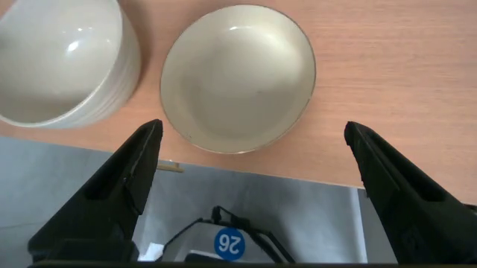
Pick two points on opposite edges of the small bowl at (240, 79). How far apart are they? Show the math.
True size ~ 13.8 cm
Opposite edges: (173, 46), (303, 111)
Apparent size = sqrt((303 - 173)**2 + (111 - 46)**2) = 145 px
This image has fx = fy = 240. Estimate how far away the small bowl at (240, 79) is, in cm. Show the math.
Distance from the camera = focal length * true size / apparent size = 240 * 13.8 / 145 = 22.8 cm
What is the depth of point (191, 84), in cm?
24.4
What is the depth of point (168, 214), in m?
1.039
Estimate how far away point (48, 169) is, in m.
0.599
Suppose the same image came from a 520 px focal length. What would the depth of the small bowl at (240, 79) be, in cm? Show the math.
Distance from the camera = focal length * true size / apparent size = 520 * 13.8 / 145 = 49.5 cm
